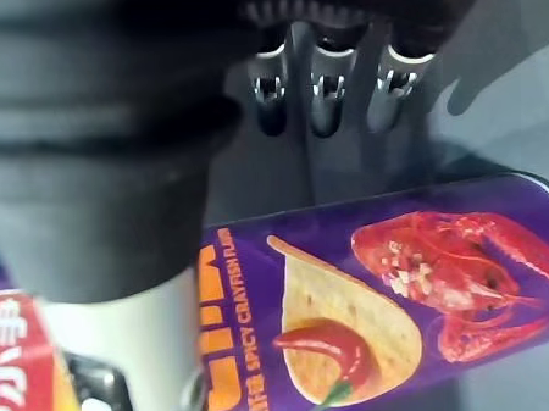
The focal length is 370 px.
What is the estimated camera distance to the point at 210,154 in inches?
2.34

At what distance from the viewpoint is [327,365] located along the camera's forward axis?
0.101 m

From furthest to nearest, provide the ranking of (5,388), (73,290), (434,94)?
(434,94) > (5,388) > (73,290)

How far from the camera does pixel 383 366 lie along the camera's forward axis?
106 mm

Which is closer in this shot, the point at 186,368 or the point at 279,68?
the point at 186,368

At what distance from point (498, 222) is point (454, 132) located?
0.064m

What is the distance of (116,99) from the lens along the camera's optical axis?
0.049 m

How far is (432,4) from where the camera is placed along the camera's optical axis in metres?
0.079

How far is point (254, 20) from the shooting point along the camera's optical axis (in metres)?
0.063

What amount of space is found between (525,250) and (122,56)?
0.133 metres

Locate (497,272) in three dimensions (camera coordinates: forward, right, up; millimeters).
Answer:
(117, 71, -21)

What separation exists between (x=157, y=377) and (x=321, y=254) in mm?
52

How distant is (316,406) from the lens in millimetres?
105

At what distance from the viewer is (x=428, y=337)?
11.0cm

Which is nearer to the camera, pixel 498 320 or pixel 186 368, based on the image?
pixel 186 368

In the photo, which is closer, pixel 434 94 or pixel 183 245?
pixel 183 245

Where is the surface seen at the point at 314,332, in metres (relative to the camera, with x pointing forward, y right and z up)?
(0.100, 0.011, -0.034)

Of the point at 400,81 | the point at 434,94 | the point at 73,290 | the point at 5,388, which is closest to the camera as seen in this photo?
the point at 73,290

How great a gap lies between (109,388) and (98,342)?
0.011 m

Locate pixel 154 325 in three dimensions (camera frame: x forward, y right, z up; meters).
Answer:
(0.066, -0.022, -0.021)

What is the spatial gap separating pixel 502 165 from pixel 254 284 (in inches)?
4.77

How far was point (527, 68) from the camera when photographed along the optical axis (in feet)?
0.456
